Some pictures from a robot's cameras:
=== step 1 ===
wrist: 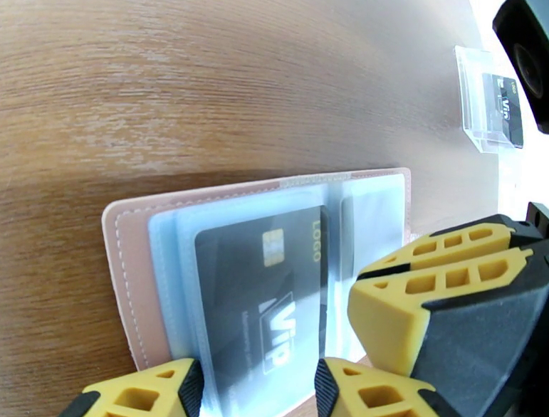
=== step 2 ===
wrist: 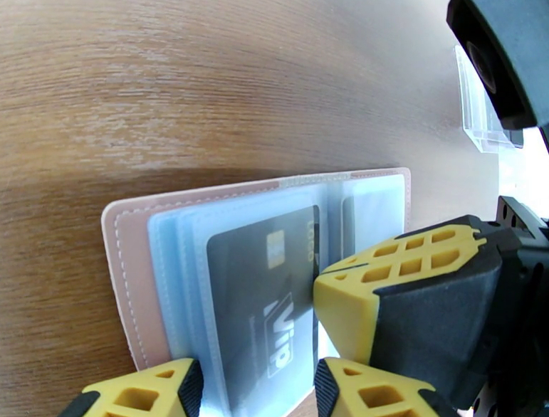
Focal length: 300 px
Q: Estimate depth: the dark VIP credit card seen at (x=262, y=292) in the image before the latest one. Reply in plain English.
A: The depth is 95 millimetres.
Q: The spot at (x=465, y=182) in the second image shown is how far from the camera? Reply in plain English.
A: 250 millimetres from the camera.
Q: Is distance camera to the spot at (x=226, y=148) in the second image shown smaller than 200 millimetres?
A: Yes.
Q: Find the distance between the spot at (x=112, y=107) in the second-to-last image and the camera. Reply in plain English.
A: Around 70 millimetres.
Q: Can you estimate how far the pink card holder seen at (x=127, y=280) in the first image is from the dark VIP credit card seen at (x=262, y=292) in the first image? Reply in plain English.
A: About 43 millimetres apart.
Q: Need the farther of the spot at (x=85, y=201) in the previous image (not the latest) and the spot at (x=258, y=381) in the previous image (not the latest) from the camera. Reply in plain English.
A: The more distant is the spot at (x=258, y=381) in the previous image (not the latest).
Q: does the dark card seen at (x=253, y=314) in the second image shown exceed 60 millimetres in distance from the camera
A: Yes.
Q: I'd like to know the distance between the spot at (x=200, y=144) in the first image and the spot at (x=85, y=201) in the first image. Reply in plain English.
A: Around 39 millimetres, point to point.
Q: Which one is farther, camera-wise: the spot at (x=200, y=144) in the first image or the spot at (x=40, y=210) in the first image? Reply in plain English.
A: The spot at (x=200, y=144) in the first image, I'd say.
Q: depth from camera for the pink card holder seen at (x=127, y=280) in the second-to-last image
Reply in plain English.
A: 72 millimetres.
